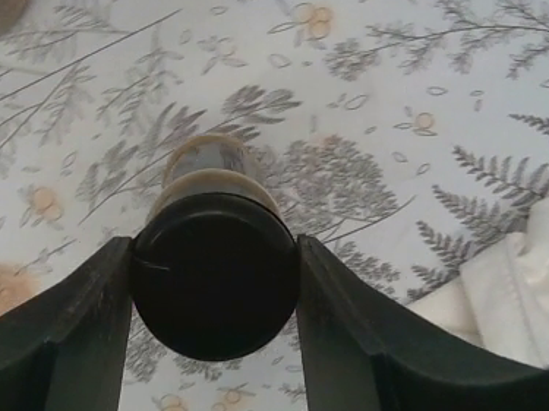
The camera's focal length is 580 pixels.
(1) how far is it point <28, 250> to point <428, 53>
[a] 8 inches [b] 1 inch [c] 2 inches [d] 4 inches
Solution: a
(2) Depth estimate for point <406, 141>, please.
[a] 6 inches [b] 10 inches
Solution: b
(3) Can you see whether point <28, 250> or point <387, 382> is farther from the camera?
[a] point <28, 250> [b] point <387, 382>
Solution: a
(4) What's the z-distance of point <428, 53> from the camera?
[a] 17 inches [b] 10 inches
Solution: b
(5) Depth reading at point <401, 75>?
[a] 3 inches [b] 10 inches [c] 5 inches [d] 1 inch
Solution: b
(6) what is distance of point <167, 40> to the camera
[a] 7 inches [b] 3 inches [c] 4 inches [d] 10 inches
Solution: d
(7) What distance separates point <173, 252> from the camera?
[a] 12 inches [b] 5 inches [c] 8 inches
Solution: b
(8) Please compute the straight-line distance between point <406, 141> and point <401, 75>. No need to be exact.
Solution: 1 inch.
